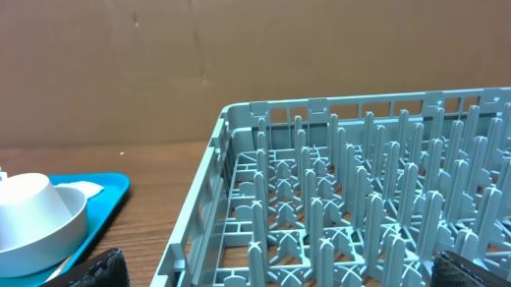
Question: Which way is the cup near x=27, y=211 from the gripper, left or right?
Answer: Left

Question: What is the remaining forward travel for the fingers to reach the cup near x=27, y=211?
Answer: 0.196 meters

